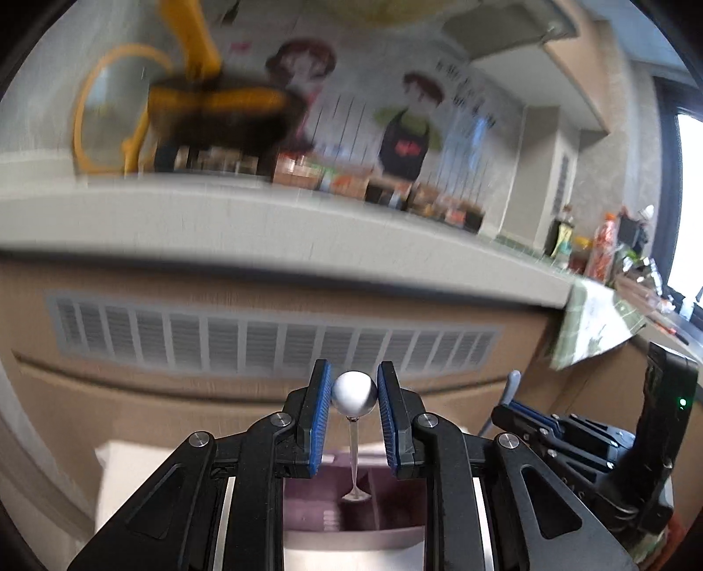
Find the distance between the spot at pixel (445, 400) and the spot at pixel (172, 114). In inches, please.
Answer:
About 23.4in
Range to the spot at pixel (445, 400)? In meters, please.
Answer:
About 0.389m
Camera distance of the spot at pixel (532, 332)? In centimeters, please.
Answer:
About 40.7cm
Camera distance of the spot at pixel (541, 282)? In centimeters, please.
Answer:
About 31.5cm
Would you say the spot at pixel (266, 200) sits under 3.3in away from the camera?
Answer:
No
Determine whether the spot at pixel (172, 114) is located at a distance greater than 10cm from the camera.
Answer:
Yes
